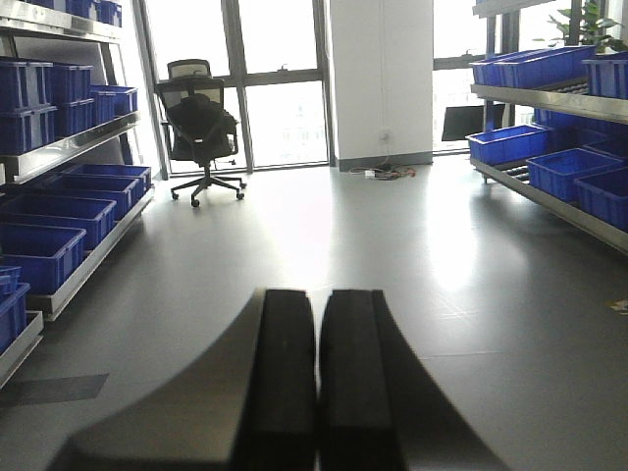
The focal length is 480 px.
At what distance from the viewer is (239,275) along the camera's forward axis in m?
2.483

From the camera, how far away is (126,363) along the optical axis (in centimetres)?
180.6

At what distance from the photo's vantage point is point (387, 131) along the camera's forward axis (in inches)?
177.81

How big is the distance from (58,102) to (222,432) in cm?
245.8

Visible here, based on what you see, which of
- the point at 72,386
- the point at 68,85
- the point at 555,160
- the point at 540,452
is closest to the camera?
the point at 540,452

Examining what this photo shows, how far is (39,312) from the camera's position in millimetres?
1774

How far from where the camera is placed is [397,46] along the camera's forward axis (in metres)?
4.365

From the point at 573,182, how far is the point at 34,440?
2.421 metres

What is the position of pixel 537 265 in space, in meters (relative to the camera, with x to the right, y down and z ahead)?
(1.107, 0.253, 2.316)

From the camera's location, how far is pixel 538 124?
3644 millimetres

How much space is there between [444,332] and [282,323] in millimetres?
1866

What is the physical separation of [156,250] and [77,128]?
2.875 feet

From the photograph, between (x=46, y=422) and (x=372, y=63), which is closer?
(x=46, y=422)

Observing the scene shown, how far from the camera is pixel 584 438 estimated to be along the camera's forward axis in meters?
1.296

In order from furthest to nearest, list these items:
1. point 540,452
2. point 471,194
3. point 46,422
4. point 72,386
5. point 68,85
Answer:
point 471,194, point 68,85, point 72,386, point 46,422, point 540,452

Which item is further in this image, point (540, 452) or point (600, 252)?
point (600, 252)

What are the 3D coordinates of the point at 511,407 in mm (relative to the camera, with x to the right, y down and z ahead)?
(609, 574, 1430)

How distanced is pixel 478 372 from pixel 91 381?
1.323m

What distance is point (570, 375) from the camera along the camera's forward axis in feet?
5.066

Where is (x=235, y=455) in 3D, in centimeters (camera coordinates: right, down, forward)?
(-0.9, 3.2, 6.4)

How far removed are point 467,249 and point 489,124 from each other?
1.558 m

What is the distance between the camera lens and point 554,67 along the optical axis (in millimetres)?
2837

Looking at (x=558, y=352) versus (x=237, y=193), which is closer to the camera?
(x=558, y=352)
